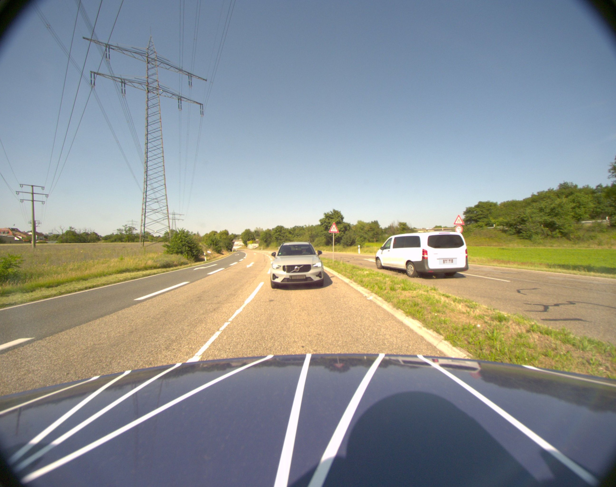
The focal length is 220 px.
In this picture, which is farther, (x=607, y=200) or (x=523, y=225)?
(x=523, y=225)

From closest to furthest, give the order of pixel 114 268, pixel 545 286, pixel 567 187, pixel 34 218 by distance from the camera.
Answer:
1. pixel 545 286
2. pixel 114 268
3. pixel 34 218
4. pixel 567 187

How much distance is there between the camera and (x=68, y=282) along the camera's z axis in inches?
402

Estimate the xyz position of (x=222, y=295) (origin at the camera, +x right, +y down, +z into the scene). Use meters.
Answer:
(-2.95, 1.70, 7.35)

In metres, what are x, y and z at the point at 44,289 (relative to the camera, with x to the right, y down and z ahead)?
(-11.08, 1.82, 9.05)

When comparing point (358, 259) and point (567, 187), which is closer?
point (358, 259)

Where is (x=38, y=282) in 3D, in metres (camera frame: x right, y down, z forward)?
(-12.94, 1.75, 10.33)

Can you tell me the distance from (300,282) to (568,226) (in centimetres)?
5592

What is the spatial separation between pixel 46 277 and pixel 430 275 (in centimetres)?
1791

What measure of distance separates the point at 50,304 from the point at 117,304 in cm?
259

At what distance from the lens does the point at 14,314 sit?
598cm

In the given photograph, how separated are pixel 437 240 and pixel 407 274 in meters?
2.32

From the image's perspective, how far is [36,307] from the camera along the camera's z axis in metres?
6.75

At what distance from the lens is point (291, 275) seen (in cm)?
700

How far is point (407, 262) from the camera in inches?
358

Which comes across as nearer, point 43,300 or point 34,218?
point 43,300

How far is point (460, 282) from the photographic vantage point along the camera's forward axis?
814 cm

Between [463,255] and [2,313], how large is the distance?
14.0 metres

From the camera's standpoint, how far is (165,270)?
16.4 metres

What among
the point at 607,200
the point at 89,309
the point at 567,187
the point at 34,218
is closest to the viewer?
the point at 89,309

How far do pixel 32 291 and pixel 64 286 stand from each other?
1135 millimetres

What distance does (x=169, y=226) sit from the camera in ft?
178

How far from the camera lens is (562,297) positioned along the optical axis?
5.89 m
